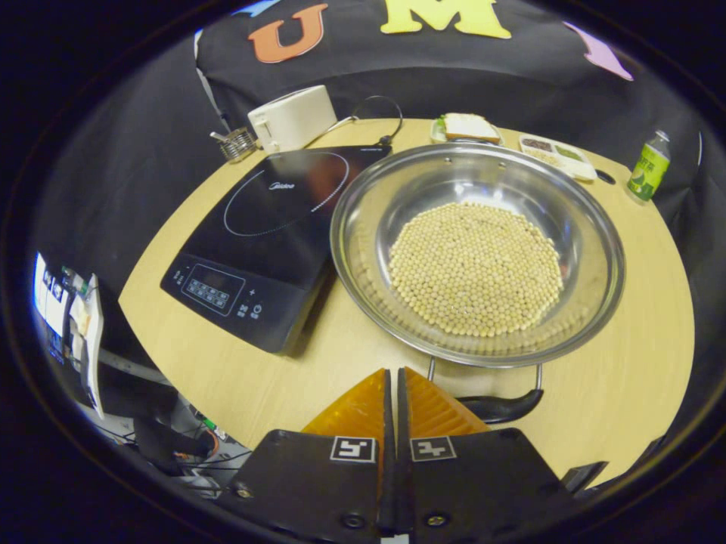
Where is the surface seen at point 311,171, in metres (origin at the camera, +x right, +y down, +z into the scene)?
(-0.080, -0.168, 0.328)

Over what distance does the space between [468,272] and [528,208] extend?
0.136 meters

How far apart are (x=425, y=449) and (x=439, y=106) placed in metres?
0.794

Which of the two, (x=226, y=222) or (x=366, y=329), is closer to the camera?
(x=366, y=329)

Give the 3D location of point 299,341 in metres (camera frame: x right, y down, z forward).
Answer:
(-0.065, 0.078, 0.231)

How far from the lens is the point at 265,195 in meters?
0.313

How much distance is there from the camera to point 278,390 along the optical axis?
0.670 feet

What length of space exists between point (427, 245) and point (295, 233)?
0.142 metres

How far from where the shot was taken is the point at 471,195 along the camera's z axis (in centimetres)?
27.0

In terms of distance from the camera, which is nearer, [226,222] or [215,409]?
[215,409]

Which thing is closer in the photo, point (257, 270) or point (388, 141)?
point (257, 270)

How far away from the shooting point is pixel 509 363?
11.6 cm

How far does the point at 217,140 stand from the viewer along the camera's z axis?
1.593 ft

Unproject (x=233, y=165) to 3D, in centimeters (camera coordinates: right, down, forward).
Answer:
(-38.1, -34.5, 56.3)

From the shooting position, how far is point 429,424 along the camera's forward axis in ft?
0.260

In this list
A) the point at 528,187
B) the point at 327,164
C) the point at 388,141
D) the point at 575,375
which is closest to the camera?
the point at 575,375

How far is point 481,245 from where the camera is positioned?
0.237 metres

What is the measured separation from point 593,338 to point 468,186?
255 mm

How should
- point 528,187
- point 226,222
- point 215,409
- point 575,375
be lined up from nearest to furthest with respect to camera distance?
point 575,375
point 215,409
point 528,187
point 226,222

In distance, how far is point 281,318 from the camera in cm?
19.6

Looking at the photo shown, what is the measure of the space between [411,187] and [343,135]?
0.412m

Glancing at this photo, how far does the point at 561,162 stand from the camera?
309 millimetres

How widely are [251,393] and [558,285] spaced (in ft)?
1.120
